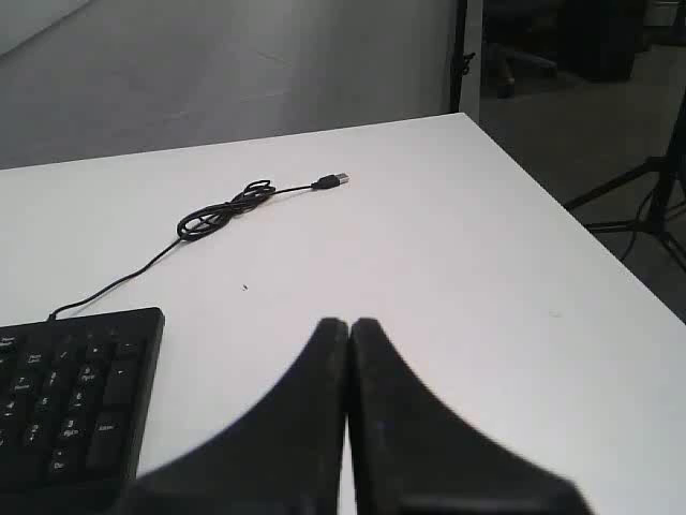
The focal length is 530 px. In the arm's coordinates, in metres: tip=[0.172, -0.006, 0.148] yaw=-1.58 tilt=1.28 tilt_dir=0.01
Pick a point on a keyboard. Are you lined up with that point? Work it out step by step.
Keyboard: pixel (77, 376)
Going straight down, the gripper lands: below the image
Offset right in the image ≈ -0.172 m
Offset up in the image ≈ 0.136 m
Image right, in the arm's axes = (cos(yaw), sin(yaw)) = (cos(-1.58), sin(-1.58)) = (-0.009, -1.000)
Image up, in the arm's axes = (-sin(yaw), cos(yaw)) = (1.000, -0.009)
Move = offset right × image right + offset up × image up = -0.172 × (-0.009, -1.000) + 0.136 × (1.000, -0.009) = (0.138, 0.171) m
Target = tip + move = (0.172, -0.006) + (0.138, 0.171) = (0.310, 0.165) m
Length of the move = √(0.138² + 0.171²) = 0.220 m
Lined up (within 0.02 m)? 0.220 ≥ 0.02, so no
